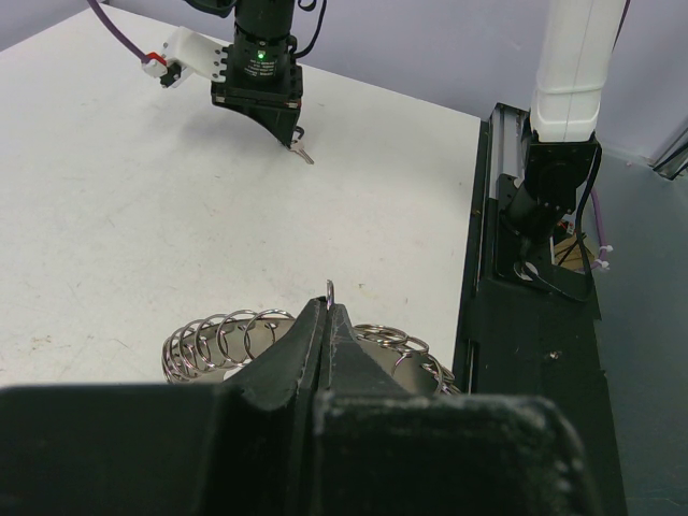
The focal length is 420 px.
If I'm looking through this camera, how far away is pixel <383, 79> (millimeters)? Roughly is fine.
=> 756 millimeters.
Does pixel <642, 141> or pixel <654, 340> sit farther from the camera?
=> Pixel <642, 141>.
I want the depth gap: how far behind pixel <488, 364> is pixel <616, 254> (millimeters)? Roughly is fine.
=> 136 millimeters.
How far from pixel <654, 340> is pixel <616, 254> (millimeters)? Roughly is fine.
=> 127 millimeters.
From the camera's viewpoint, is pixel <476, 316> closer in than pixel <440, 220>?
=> Yes.
